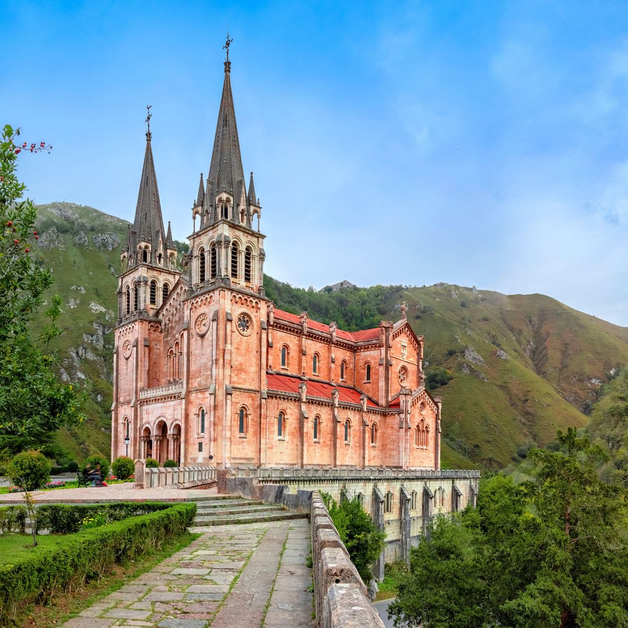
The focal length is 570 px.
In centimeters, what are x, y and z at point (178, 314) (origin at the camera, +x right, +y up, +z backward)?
(-1107, -7, -4659)

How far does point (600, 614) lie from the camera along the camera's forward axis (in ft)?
72.8

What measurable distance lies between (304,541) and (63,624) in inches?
274

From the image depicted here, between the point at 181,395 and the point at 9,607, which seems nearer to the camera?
the point at 9,607

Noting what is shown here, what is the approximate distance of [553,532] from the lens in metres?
23.6

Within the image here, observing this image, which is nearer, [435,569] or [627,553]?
[627,553]

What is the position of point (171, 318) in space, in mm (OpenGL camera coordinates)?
(-11778, -408, -47156)

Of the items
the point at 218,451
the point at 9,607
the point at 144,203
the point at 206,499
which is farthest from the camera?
the point at 144,203

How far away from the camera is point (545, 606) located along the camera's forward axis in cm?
2098

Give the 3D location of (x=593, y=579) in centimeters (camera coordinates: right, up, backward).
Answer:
(1154, -1094, -2356)

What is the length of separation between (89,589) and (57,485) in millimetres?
28962

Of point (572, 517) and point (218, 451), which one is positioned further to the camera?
point (218, 451)

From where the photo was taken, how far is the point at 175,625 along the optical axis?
6.98 metres

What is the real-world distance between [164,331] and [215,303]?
895 cm

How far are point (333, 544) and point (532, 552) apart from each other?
20.0 metres

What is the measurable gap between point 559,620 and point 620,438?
180 ft

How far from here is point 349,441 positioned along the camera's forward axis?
49.1 m

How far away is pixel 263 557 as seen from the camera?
37.0 ft

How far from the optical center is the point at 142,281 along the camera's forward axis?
159 feet

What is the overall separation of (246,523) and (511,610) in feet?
41.6

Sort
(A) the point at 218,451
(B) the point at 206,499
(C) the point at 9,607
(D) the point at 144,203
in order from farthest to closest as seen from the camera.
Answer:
(D) the point at 144,203 → (A) the point at 218,451 → (B) the point at 206,499 → (C) the point at 9,607

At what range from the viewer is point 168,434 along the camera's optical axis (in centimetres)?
4209

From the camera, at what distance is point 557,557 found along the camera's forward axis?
74.6 feet
